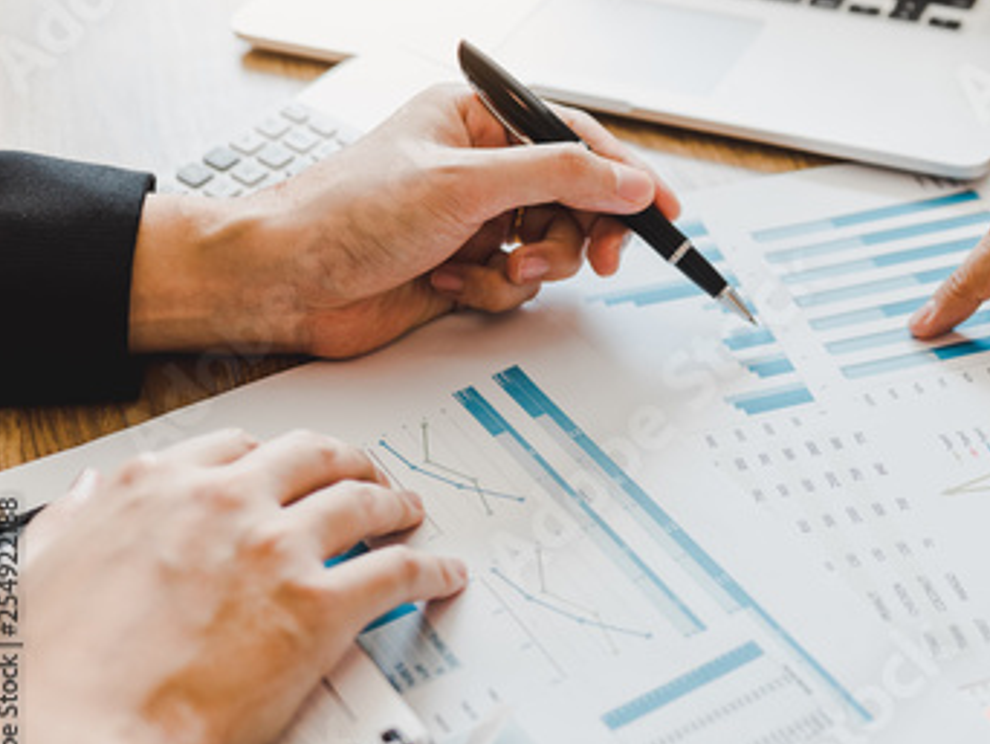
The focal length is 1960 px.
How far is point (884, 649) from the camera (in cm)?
51.8
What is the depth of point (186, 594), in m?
0.50
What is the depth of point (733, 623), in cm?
52.2
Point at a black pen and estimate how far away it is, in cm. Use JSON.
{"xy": [557, 131], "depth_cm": 60.9}
